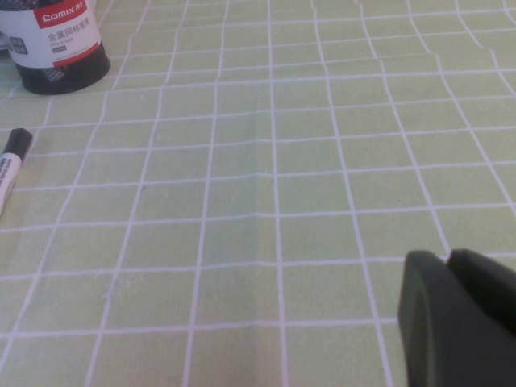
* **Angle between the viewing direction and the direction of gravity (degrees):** 47
